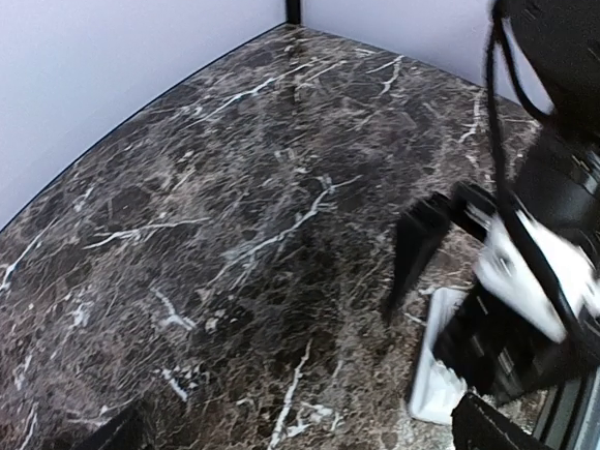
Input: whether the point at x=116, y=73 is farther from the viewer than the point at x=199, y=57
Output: Nope
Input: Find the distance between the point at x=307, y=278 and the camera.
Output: Its depth is about 36.2 cm.
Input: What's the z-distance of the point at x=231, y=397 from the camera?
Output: 29.1 cm, roughly.
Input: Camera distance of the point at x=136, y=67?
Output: Estimated at 53.7 cm.
